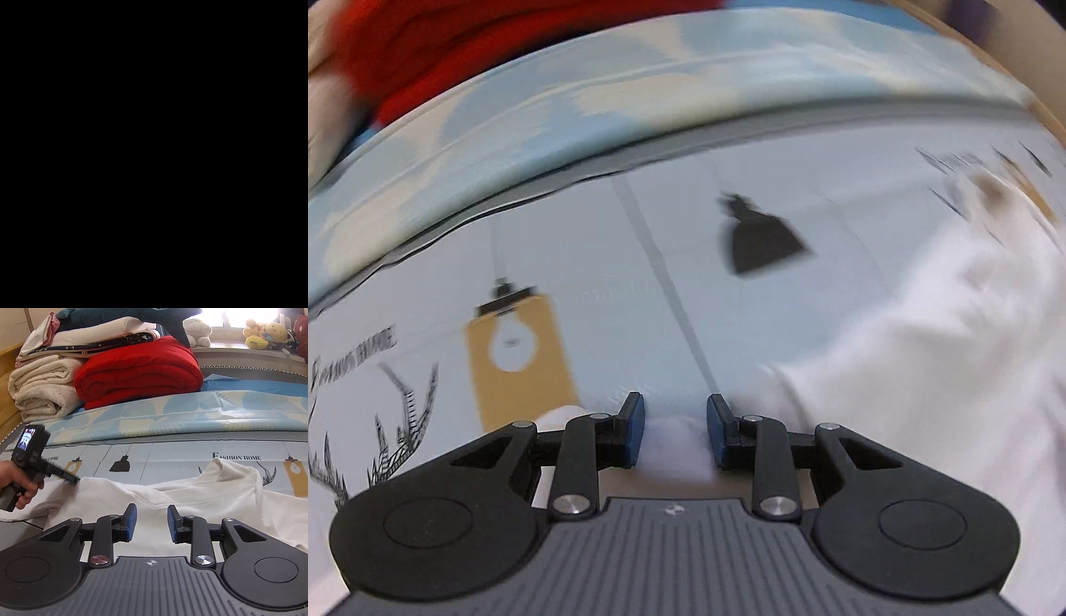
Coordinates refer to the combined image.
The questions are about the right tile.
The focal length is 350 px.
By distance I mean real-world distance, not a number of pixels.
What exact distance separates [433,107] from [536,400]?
13.72 inches

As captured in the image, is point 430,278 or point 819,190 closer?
point 430,278

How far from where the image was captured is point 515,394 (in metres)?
0.142

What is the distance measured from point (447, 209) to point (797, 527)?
0.248m

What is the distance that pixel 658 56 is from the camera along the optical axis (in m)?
0.257

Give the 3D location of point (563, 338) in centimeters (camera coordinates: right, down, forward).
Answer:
(-5.2, 1.0, 15.3)

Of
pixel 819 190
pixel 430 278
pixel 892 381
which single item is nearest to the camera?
pixel 892 381

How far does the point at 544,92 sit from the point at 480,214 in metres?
0.133

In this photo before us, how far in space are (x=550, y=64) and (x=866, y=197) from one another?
30.8cm

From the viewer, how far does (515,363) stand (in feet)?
0.484

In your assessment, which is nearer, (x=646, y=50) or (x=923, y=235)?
(x=923, y=235)

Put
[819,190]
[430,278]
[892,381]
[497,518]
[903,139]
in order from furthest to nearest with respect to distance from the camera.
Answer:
[903,139] > [819,190] > [430,278] > [892,381] > [497,518]

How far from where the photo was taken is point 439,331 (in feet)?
0.506

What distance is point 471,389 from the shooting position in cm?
14.2

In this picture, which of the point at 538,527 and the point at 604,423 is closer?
the point at 538,527

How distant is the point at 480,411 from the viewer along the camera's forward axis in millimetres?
137

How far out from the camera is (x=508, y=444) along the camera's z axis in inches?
3.06

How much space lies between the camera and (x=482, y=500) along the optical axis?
0.056 metres

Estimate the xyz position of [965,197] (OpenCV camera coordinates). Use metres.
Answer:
(0.230, -0.095, 0.198)

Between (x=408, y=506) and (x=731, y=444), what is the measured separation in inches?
3.32

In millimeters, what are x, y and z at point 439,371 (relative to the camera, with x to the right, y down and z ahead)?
(-118, 27, 145)

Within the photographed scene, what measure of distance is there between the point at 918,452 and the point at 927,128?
0.306 m

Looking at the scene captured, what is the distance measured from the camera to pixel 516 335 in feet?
0.504
